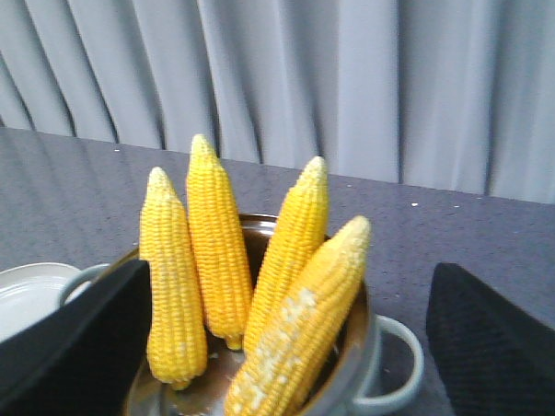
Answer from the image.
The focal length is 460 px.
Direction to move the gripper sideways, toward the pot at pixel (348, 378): right.
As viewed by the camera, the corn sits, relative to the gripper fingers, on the left.
